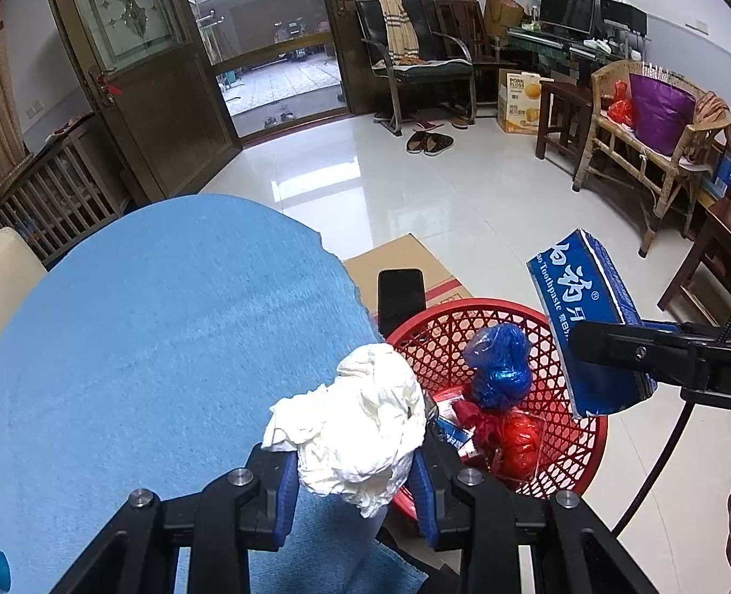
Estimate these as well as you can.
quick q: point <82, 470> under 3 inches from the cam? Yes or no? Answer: No.
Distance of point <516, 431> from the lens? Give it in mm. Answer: 335 millimetres.
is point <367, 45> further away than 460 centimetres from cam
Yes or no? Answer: No.
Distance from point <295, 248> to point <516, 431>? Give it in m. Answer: 0.335 metres.
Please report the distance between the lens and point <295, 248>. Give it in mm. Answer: 379 millimetres.
